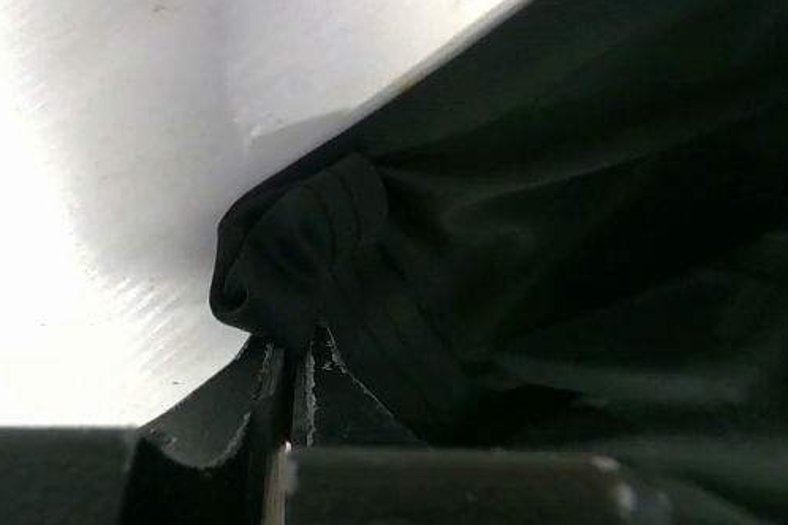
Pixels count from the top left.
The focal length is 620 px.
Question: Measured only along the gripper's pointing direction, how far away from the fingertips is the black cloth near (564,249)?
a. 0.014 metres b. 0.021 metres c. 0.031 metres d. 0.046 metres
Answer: c

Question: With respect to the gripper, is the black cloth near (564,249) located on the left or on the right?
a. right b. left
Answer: a

